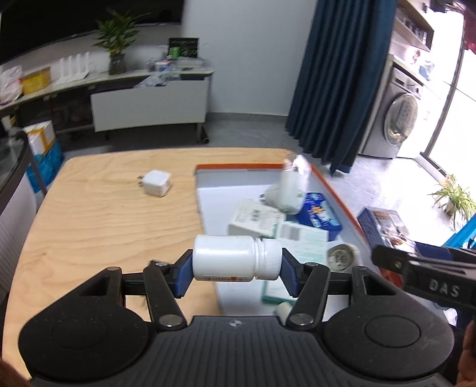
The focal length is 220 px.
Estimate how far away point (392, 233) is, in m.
0.173
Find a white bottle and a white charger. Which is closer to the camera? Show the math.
White bottle: pixel (242, 258), depth ≈ 13.1 cm
White charger: pixel (156, 183), depth ≈ 34.9 cm
Compare the depths: 13.1 < 34.9
Closer: white bottle
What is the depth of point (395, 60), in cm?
106.8
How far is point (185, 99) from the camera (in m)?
1.026
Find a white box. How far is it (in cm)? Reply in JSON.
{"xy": [255, 219], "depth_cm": 32.0}
